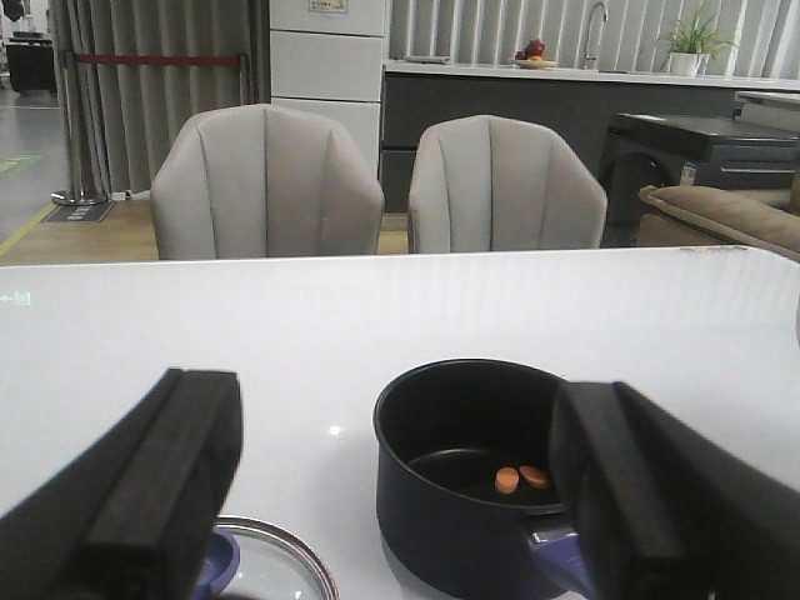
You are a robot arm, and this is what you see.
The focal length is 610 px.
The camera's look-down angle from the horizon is 24 degrees.
